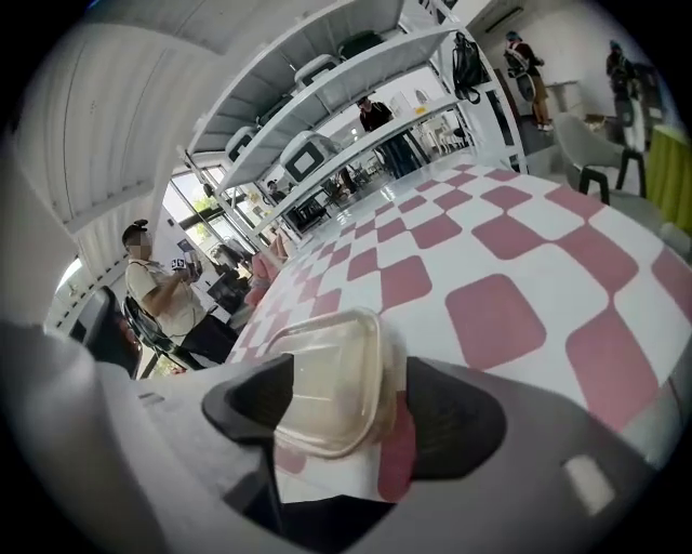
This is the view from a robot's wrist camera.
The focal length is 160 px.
<question>Which is the more faraway one, the spot at pixel (321, 154) or the container at (325, 380)?</question>
<answer>the spot at pixel (321, 154)</answer>
<question>So how much further back is the spot at pixel (305, 160) than the spot at pixel (338, 367), then (cm)?</question>
<answer>approximately 79.6 cm</answer>
<question>Farther one, the spot at pixel (309, 144) or the spot at pixel (346, 404)?</question>
<answer>the spot at pixel (309, 144)</answer>
<question>In this picture, how far from the camera is the spot at pixel (303, 380) (cm)?</question>
<answer>approximately 14.6 cm</answer>
